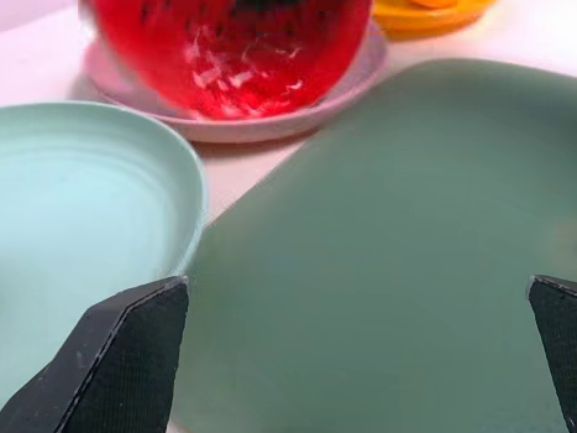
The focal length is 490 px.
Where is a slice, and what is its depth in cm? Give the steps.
Pixel: (214, 62)
Edges: (107, 43), (361, 40)
Apparent size = √((361 - 107)² + (43 - 40)²) = 254 px
Real size ≈ 14.4 cm
Distance = focal length × real size / apparent size = 490 × 14.4 / 254 = 27.8 cm
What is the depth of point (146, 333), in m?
0.079
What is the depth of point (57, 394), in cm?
6.1
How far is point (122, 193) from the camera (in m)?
0.230
